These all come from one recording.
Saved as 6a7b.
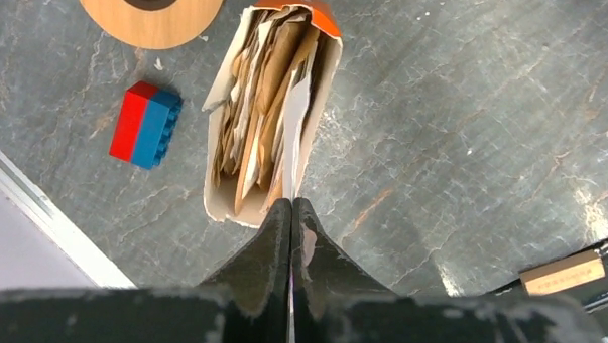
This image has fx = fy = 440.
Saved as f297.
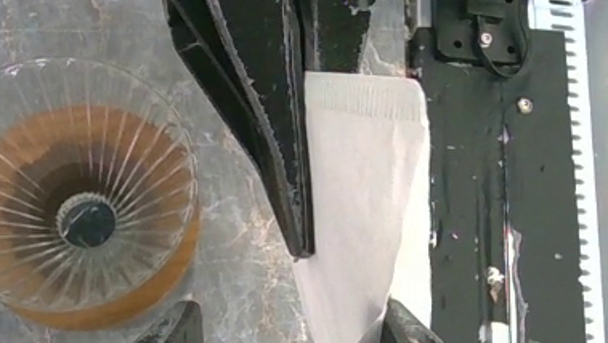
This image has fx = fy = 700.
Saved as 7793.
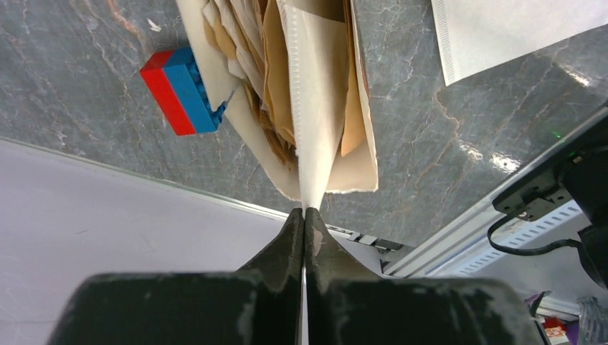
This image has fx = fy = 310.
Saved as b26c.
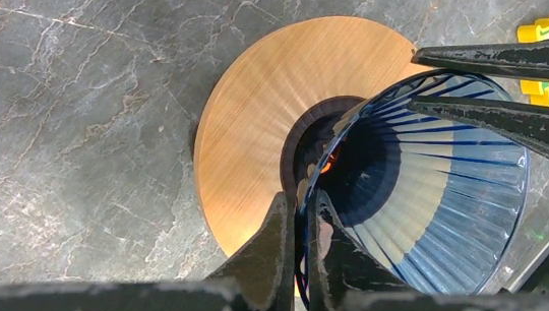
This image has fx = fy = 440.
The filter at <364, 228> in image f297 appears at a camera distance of 0.158 meters.
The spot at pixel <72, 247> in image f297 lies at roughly 0.284 meters from the camera.
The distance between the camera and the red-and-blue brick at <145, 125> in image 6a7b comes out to 0.363 meters.
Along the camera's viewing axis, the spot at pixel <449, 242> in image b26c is 0.181 meters out.
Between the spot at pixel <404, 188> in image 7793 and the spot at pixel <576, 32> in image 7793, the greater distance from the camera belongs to the spot at pixel <404, 188> in image 7793.
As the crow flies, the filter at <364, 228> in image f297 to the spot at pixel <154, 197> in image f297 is 0.149 meters.
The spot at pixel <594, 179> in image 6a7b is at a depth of 0.410 meters.
